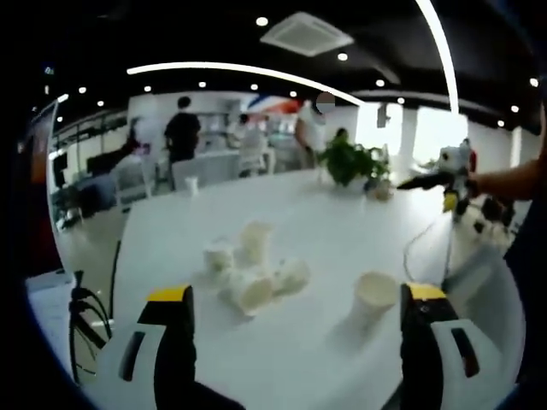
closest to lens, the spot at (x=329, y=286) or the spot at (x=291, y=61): the spot at (x=329, y=286)
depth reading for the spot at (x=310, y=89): 204.4 inches
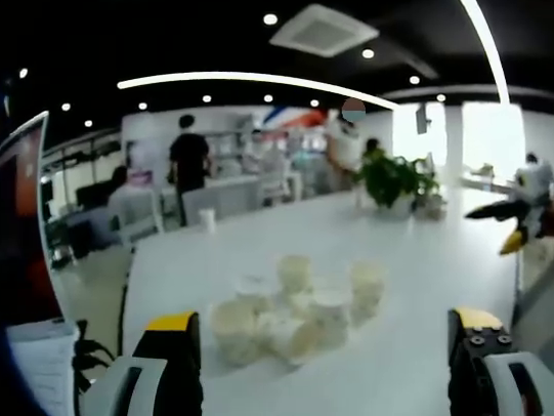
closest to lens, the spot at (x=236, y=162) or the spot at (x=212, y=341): the spot at (x=212, y=341)
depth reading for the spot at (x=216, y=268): 23.2 inches
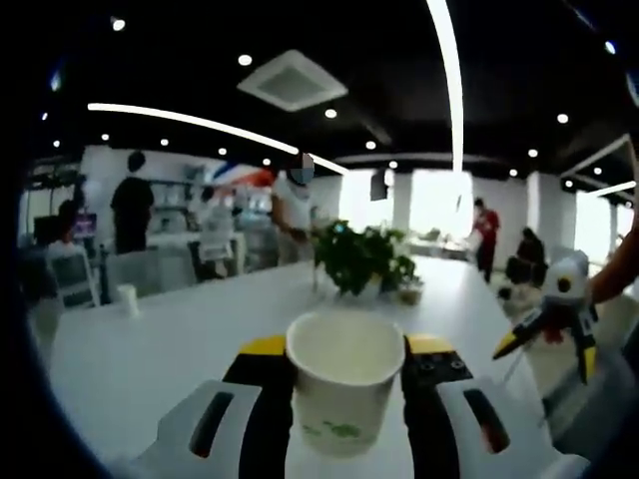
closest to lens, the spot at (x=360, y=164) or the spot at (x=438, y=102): the spot at (x=438, y=102)
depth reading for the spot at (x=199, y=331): 17.3 inches
